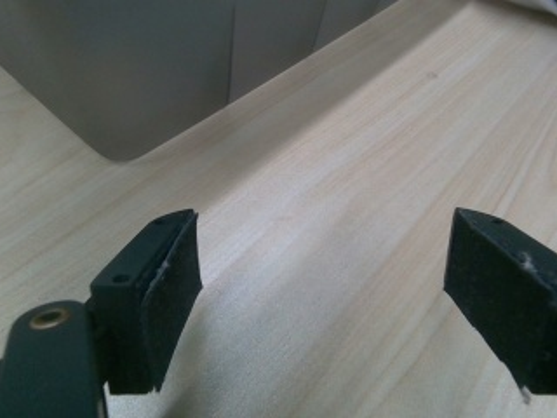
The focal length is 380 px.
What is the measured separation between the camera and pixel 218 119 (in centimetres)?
16.6

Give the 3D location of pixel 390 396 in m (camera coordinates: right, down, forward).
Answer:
(0.035, 0.059, 0.117)

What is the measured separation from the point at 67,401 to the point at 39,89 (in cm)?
13.2

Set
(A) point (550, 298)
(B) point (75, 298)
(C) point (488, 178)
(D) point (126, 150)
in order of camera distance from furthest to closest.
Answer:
(C) point (488, 178), (D) point (126, 150), (B) point (75, 298), (A) point (550, 298)

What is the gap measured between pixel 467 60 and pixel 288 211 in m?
0.16

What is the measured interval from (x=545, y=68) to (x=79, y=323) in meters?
0.28

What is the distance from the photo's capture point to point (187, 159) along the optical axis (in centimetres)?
15.3

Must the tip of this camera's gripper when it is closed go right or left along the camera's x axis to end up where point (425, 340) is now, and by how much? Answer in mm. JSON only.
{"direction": "right", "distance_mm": 38}

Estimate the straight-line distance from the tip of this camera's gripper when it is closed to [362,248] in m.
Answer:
0.04

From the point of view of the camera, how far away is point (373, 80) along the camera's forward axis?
0.645 feet

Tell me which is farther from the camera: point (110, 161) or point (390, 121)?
point (390, 121)

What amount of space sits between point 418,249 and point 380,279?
0.02 m

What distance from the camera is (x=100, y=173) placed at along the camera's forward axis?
0.14m

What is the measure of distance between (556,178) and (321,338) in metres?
0.14

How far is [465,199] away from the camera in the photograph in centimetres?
16.3

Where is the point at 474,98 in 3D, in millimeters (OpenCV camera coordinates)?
(106, -60, 201)

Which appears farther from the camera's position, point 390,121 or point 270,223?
point 390,121

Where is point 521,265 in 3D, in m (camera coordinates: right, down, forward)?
(0.046, 0.011, 0.071)

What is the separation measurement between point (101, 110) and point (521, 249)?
12.3cm

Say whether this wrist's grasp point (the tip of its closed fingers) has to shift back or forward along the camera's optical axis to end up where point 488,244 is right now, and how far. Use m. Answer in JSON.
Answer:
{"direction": "back", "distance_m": 0.033}

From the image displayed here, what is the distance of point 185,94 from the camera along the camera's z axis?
5.59 inches

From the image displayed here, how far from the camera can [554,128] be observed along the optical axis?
197 mm

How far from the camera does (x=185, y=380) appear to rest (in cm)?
11.2

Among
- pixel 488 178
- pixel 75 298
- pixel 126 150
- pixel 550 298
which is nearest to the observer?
pixel 550 298

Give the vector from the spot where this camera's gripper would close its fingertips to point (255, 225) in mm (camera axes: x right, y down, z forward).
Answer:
(-21, -1, 29)

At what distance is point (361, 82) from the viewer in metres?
0.19

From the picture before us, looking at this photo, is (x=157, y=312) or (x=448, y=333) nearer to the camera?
(x=157, y=312)
